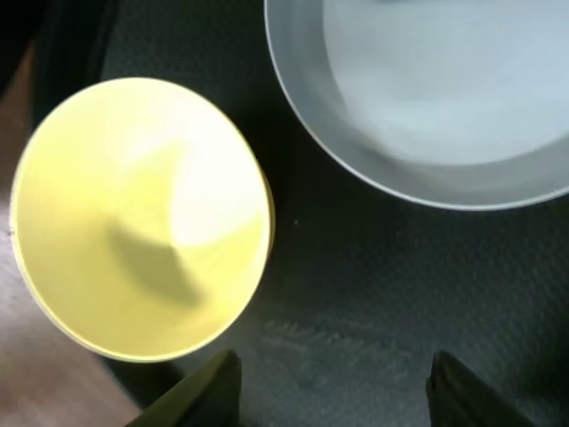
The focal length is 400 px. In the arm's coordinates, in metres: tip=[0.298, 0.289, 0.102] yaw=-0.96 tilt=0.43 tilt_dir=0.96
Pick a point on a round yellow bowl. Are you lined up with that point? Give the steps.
Round yellow bowl: pixel (141, 211)
Where the gripper would land: (366, 287)
Gap right in the image: about -0.121 m
Gap up in the image: about 0.037 m
Image right, in the arm's axes = (cos(yaw), sin(yaw)) = (cos(-0.96), sin(-0.96)) = (0.574, -0.819)
Image up, in the arm's axes = (-sin(yaw), cos(yaw)) = (0.819, 0.574)
Move = gap right * image right + gap up * image up = -0.121 * (0.574, -0.819) + 0.037 * (0.819, 0.574) = (-0.039, 0.120) m
Goal = tip + move = (0.298, 0.289) + (-0.039, 0.120) = (0.259, 0.409) m
Length of the move = sqrt((-0.039)^2 + 0.120^2) = 0.126 m
Lined up (within 0.02 m)? 0.126 >= 0.02, so no
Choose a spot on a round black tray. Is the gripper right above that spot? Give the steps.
Round black tray: pixel (568, 291)
Where the gripper would land: (366, 287)
Gap right in the image: about 0.093 m
Gap up in the image: about 0.002 m
Image right, in the arm's axes = (cos(yaw), sin(yaw)) = (cos(-0.96), sin(-0.96)) = (0.574, -0.819)
Image up, in the arm's axes = (-sin(yaw), cos(yaw)) = (0.819, 0.574)
Move = gap right * image right + gap up * image up = 0.093 * (0.574, -0.819) + 0.002 * (0.819, 0.574) = (0.055, -0.075) m
Goal = tip + move = (0.298, 0.289) + (0.055, -0.075) = (0.353, 0.214) m
Length of the move = sqrt(0.055^2 + (-0.075)^2) = 0.093 m
Lined up (within 0.02 m)? 0.093 >= 0.02, so no
